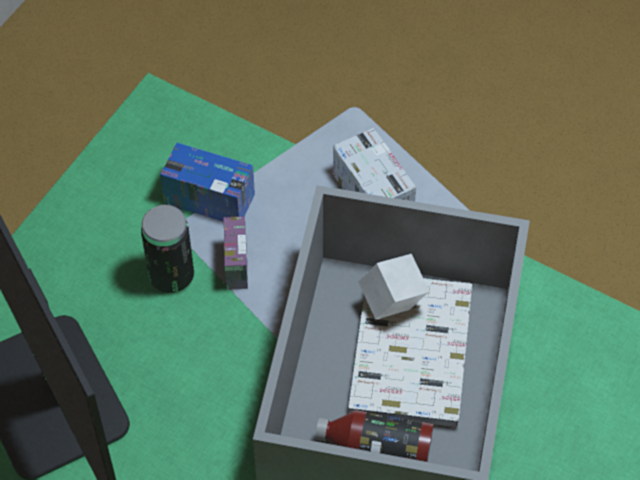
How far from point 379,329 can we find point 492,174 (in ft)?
3.884

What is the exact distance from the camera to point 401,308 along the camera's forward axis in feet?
7.517

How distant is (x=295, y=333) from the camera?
2.208m

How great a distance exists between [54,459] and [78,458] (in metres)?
0.033

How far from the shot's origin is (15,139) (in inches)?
136.74

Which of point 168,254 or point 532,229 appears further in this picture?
point 532,229

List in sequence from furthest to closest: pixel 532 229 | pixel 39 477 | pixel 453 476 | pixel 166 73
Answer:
pixel 166 73 > pixel 532 229 > pixel 39 477 > pixel 453 476

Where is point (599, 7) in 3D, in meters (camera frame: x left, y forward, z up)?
(-0.634, 3.672, 0.528)

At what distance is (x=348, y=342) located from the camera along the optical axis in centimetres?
231.7

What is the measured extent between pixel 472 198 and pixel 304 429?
4.083 feet

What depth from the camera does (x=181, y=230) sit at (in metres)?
2.258

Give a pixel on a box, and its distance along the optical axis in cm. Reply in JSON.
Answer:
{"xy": [371, 167], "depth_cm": 239.5}

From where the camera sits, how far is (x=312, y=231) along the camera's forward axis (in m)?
2.221

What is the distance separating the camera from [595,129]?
348.4 centimetres

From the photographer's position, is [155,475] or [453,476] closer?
[453,476]

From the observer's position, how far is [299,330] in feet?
7.381

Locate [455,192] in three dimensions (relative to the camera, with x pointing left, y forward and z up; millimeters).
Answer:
(-284, 3396, 100)

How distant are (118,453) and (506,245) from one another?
2.008ft
